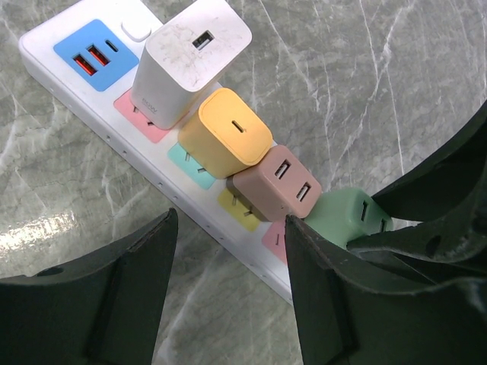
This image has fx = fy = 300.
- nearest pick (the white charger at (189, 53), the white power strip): the white charger
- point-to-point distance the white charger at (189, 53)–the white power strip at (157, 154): 6.5 cm
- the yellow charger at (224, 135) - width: 4.0 cm
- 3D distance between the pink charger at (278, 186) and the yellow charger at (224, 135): 3.9 cm
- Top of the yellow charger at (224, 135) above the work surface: 7.3 cm
